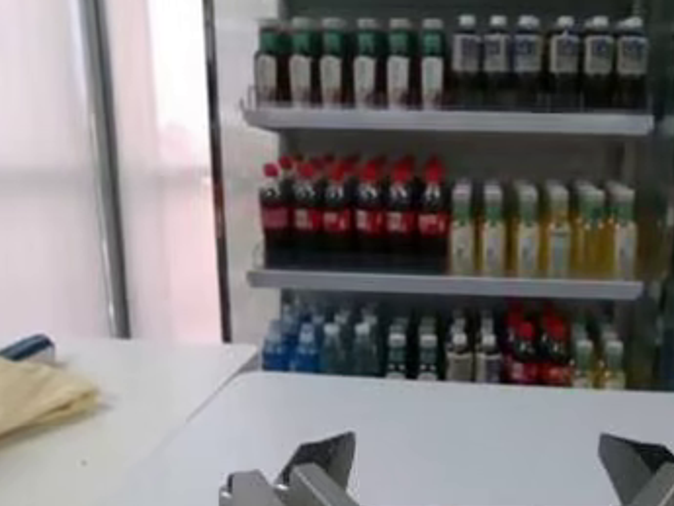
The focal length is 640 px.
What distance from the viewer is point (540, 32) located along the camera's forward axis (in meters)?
1.341

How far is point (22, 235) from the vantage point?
84.19 inches

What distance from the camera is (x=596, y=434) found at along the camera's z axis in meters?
0.531

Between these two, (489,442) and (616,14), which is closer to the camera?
(489,442)

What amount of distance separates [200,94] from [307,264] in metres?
0.913

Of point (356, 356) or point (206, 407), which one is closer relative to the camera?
point (206, 407)

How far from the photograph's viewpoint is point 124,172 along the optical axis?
88.27 inches

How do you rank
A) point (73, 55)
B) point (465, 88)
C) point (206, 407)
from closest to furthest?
point (206, 407)
point (465, 88)
point (73, 55)

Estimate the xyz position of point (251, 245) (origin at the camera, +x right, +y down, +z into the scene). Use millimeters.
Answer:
(-192, -16, 1542)

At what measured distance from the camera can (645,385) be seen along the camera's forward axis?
4.343 ft

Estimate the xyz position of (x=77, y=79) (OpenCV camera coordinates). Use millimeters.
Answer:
(-781, -527, 2148)

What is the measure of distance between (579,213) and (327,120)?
1.951 feet

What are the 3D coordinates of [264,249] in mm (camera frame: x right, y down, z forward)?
(-158, -7, 1514)

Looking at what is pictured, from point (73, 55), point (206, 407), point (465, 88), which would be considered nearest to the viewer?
point (206, 407)

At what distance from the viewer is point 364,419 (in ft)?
1.916

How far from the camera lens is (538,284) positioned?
1.357 meters

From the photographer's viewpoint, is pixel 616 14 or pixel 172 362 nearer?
pixel 172 362

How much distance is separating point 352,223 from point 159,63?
1.063 m

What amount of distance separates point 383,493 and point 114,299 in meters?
1.926

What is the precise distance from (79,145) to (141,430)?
5.791 feet

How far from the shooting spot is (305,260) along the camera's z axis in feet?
4.889

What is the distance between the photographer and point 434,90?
1.381m

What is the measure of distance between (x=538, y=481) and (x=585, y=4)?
4.389 ft
